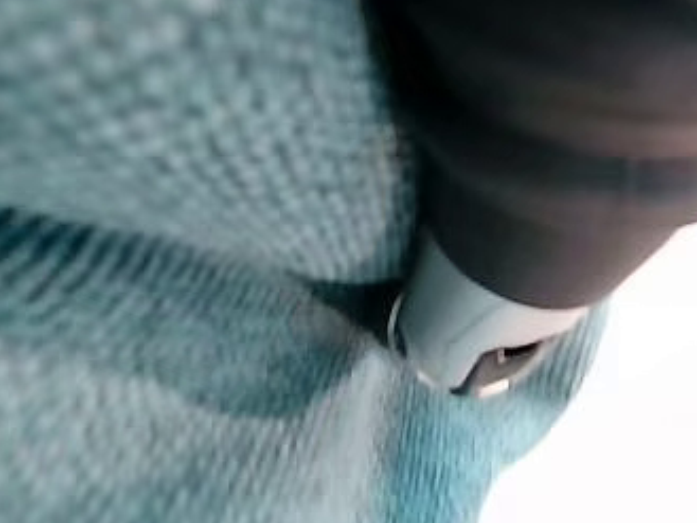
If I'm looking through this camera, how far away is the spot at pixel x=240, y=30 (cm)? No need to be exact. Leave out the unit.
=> 7
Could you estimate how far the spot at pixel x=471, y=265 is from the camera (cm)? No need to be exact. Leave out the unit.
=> 8
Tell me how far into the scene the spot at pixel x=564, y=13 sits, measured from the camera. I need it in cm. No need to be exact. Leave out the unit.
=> 6
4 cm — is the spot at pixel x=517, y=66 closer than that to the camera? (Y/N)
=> N
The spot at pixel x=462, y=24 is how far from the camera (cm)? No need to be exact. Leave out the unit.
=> 7
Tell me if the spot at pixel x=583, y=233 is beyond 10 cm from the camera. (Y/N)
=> N
